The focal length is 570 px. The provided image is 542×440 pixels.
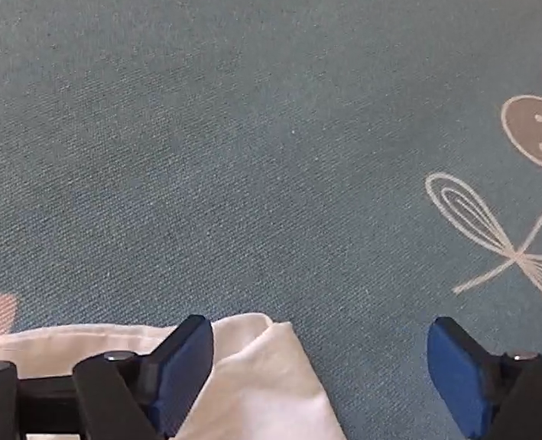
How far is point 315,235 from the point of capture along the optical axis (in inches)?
8.89

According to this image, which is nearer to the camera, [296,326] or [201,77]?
[296,326]

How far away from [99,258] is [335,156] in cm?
10.9

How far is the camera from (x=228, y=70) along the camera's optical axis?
24.6 cm

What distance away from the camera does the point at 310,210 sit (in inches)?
9.06

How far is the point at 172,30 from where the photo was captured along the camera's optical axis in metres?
0.25

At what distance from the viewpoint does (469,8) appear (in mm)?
315

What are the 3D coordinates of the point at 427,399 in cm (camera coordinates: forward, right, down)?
(21.0, 6.0, 7.1)

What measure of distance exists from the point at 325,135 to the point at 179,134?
0.211 ft

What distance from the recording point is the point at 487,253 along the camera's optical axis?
246 mm

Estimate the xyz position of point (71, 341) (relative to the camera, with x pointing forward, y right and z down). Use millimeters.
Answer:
(177, -66, 40)

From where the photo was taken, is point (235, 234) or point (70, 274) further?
point (235, 234)

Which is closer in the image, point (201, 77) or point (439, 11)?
point (201, 77)

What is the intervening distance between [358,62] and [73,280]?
0.553 ft

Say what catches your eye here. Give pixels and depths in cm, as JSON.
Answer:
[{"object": "shirt", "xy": [253, 411], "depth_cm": 18.7}, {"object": "sheet", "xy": [253, 60], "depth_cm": 25.2}]

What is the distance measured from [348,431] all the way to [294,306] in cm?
5.1

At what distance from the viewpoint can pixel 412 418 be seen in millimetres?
205

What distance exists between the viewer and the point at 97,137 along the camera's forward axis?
21.6 cm
